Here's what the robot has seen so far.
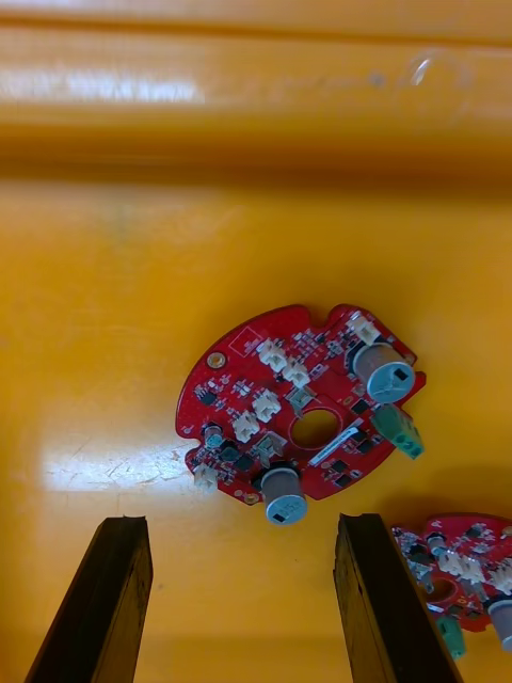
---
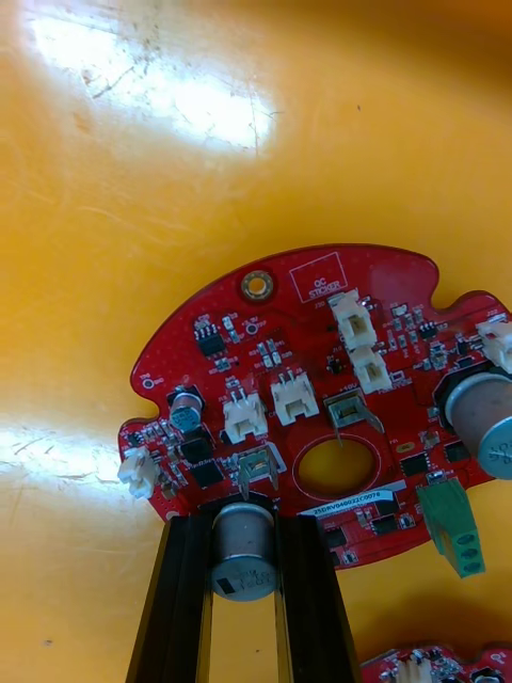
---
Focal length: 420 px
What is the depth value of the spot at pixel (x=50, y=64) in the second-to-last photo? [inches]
4.9 inches
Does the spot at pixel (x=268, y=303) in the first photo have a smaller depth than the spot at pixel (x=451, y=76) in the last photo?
No
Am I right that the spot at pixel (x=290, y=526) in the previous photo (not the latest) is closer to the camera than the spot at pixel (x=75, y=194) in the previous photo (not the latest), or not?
No
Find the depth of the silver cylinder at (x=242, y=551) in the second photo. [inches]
3.5 inches
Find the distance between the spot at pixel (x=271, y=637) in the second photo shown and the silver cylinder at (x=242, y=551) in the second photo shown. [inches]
2.4 inches
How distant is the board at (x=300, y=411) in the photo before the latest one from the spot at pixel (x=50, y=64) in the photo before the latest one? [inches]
5.4 inches
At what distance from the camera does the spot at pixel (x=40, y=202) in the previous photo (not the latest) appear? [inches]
5.5 inches
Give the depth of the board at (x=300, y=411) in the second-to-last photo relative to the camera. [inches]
6.0 inches
